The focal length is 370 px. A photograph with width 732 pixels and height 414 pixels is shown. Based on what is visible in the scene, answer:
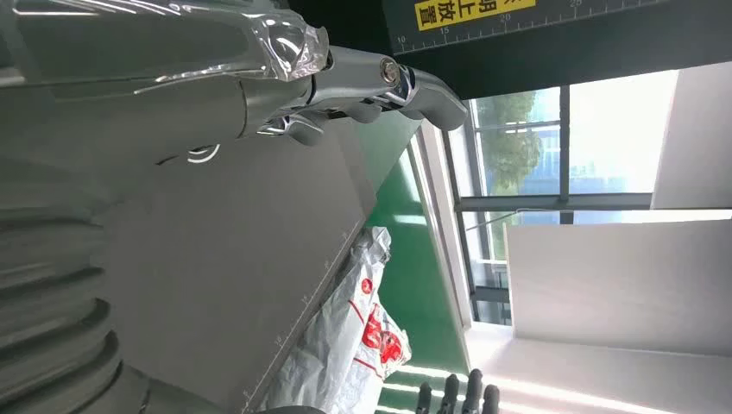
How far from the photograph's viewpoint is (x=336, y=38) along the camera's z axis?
1.190 ft
